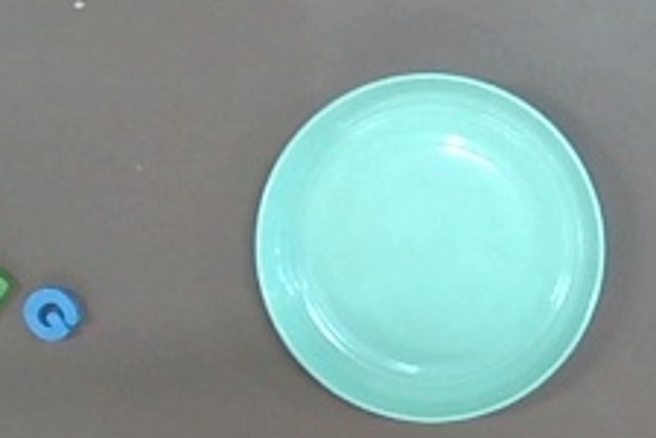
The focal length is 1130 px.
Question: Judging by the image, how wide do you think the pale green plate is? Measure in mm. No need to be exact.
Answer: 199

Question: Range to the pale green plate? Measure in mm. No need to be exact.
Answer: 662

